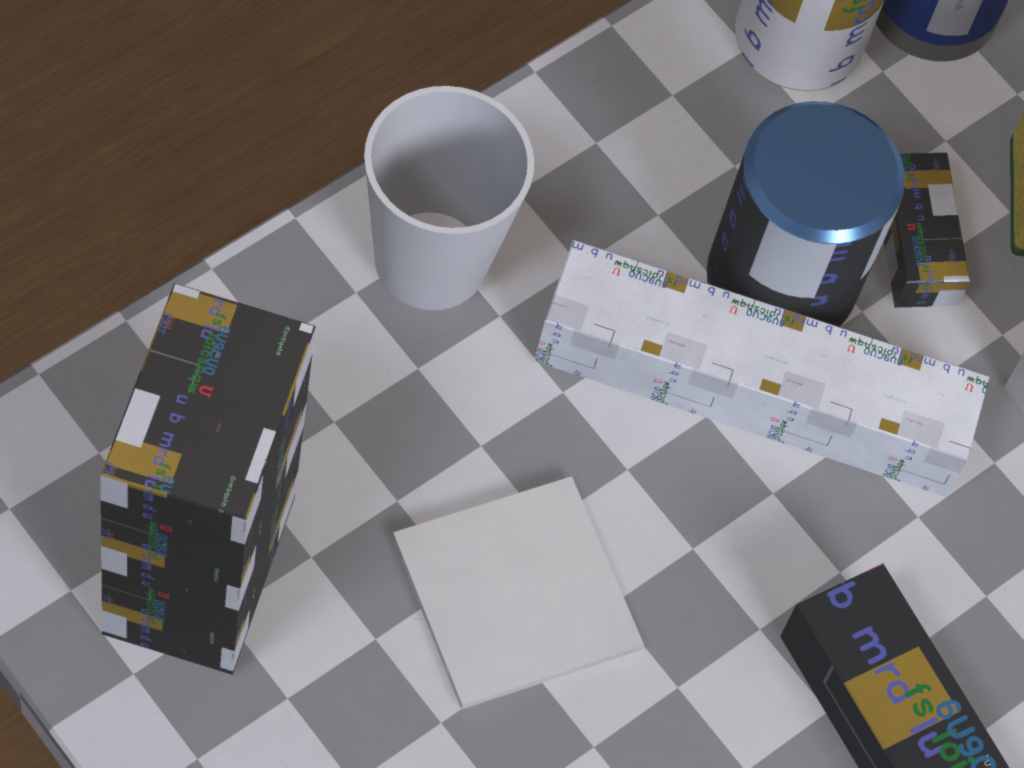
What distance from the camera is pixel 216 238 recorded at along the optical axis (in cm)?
245.2

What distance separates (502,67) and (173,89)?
26.4 centimetres

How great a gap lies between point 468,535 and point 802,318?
0.610 ft

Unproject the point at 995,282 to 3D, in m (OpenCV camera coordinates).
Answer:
(0.235, -0.049, 1.543)

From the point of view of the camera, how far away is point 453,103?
1450mm

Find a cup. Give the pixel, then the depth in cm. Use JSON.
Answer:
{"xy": [443, 183], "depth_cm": 150.1}

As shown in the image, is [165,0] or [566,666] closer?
[566,666]

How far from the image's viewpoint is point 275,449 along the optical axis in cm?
128.6

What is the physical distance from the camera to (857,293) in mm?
1493

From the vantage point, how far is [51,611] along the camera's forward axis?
1.413 meters

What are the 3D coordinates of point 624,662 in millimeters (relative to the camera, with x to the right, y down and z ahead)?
(51, 126, 1433)

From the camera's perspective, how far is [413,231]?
1418 millimetres

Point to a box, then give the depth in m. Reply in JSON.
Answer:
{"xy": [762, 369], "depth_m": 1.459}

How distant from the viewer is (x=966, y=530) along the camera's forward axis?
4.861ft

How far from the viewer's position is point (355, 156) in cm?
249.8

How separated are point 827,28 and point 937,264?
125 mm

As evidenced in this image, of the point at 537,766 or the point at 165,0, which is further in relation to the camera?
the point at 165,0

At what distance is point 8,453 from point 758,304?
35.2cm

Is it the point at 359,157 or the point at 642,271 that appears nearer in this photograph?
the point at 642,271
